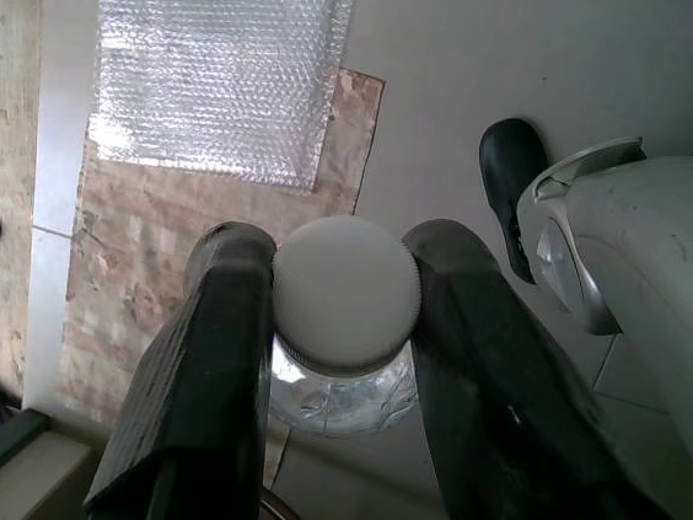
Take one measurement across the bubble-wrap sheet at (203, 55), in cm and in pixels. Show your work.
True size ≈ 31.3 cm
Edges: (100, 45), (337, 68)
Size in the image = √((337 - 100)² + (68 - 45)²) = 238 px
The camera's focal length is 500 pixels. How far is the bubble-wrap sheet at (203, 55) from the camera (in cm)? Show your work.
Distance from the camera = focal length × true size / size in the image = 500 × 31.3 / 238 = 65.8 cm
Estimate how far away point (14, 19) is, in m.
0.732
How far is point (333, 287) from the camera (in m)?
0.083
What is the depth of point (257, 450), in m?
0.061
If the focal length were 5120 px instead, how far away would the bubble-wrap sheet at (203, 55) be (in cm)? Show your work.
Distance from the camera = focal length × true size / size in the image = 5120 × 31.3 / 238 = 673.3 cm
